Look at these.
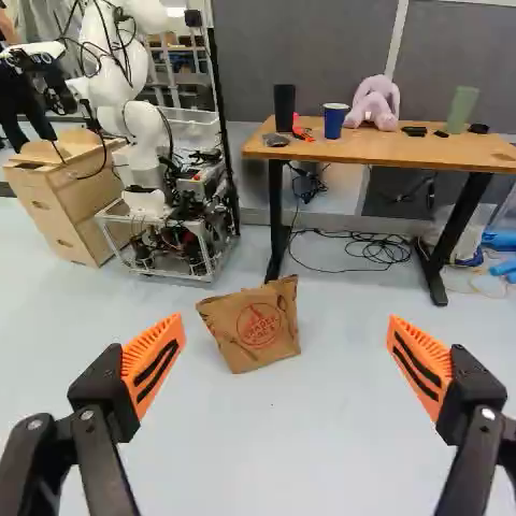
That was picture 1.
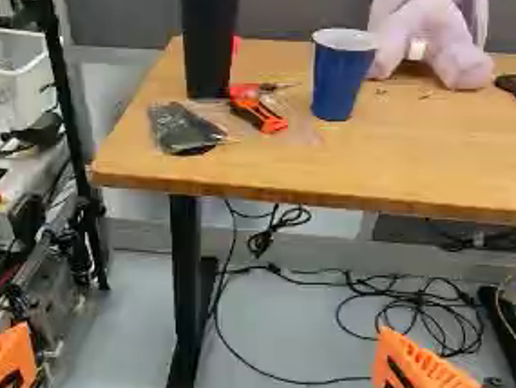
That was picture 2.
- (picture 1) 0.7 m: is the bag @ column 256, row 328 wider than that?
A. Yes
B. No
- B. No
